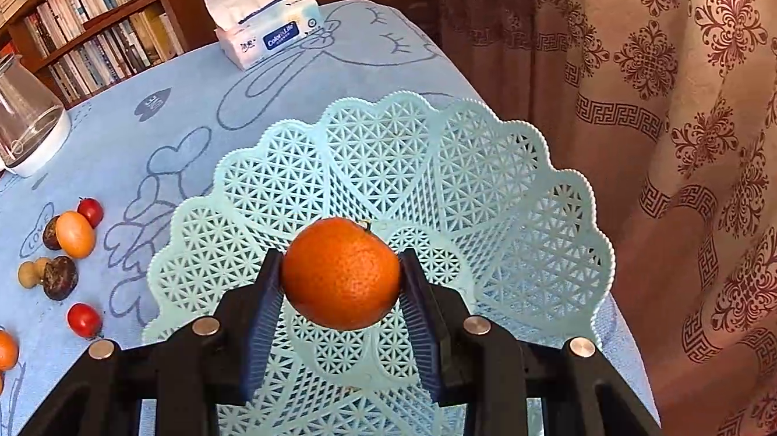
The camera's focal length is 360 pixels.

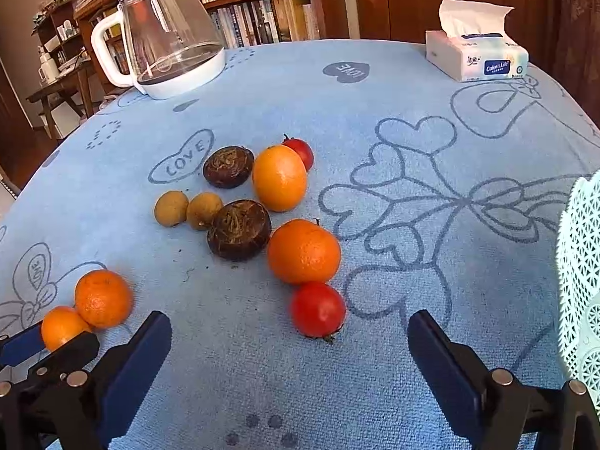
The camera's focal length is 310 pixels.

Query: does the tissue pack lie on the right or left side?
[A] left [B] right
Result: [B]
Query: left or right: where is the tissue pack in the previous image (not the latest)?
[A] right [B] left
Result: [B]
